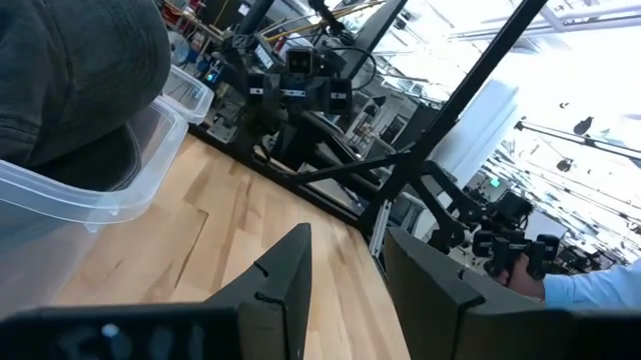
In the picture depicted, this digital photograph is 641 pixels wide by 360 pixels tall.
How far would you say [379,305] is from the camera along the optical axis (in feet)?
1.805

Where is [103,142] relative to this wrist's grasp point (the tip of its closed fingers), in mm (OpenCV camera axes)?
(-168, -48, 121)

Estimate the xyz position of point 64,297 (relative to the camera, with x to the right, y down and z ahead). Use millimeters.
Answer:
(-204, 91, 253)

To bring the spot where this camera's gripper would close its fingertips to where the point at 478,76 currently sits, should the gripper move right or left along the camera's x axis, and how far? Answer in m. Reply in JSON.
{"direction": "right", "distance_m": 0.304}

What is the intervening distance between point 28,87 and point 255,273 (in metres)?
0.191

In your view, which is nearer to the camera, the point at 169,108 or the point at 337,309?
the point at 169,108

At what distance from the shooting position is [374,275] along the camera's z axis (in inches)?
24.86

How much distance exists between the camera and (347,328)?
17.46 inches

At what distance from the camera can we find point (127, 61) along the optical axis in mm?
226

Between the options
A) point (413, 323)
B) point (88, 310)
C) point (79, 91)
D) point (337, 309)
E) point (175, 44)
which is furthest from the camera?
point (175, 44)

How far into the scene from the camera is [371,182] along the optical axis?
81.4 centimetres

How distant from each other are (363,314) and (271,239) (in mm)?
184

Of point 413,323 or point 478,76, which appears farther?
point 478,76

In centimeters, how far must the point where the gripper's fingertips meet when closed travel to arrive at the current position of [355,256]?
56.2

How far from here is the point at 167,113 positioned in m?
0.265

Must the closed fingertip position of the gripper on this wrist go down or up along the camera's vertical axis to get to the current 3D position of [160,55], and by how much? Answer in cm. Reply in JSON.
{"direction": "up", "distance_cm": 11.7}

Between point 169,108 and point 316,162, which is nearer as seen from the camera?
point 169,108

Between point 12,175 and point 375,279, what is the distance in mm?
571

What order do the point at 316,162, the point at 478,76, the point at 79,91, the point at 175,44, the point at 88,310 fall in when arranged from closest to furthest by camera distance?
the point at 88,310 → the point at 79,91 → the point at 478,76 → the point at 316,162 → the point at 175,44

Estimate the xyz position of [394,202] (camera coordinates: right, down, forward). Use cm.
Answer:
(16.7, 4.6, 76.5)

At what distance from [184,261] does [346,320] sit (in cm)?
23.5

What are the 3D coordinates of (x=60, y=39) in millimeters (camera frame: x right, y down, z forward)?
(-157, -86, 191)

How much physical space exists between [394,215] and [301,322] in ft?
2.440

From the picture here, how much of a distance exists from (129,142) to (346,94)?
41.0 centimetres

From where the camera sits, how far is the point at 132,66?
23.0 cm

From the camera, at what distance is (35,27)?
178 millimetres

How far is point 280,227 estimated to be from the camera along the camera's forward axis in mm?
574
